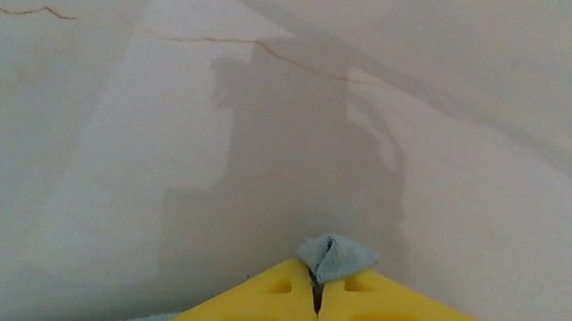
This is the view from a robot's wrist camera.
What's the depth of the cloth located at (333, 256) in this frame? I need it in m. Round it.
0.09 m
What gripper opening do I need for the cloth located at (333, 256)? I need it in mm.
12 mm
